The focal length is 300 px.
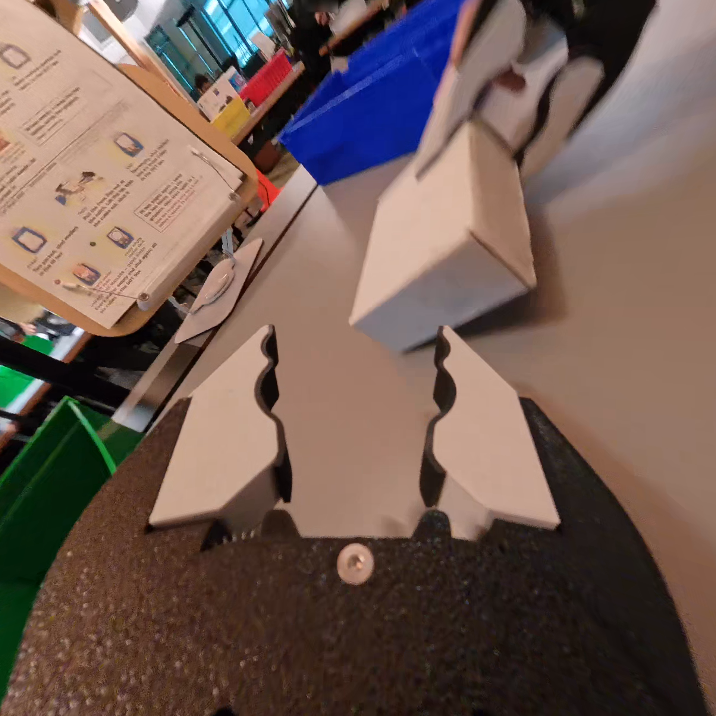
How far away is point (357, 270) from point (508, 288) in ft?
0.686

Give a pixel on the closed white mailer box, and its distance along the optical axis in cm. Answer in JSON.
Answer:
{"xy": [445, 248], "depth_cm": 15.6}

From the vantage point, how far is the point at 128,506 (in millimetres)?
62

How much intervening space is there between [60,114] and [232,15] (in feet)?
22.669

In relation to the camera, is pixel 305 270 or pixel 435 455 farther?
pixel 305 270

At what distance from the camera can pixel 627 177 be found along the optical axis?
21.5cm

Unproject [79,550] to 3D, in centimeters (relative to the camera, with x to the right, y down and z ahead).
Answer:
(-5.1, 3.5, 5.5)

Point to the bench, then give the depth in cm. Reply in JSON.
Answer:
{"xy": [619, 271], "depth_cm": 18.3}

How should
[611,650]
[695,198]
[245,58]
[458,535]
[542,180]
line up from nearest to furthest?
[611,650], [458,535], [695,198], [542,180], [245,58]

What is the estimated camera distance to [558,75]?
19.2cm

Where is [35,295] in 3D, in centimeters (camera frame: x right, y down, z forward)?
(-40.2, -7.8, 37.4)

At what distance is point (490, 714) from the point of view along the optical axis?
3.7 centimetres

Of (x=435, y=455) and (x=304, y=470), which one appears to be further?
(x=304, y=470)

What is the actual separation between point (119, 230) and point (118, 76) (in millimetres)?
214

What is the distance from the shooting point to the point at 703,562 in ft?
0.360

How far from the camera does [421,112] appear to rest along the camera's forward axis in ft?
1.225

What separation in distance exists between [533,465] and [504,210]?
15.7cm

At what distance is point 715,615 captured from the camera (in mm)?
103

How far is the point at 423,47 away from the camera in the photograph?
0.475 metres
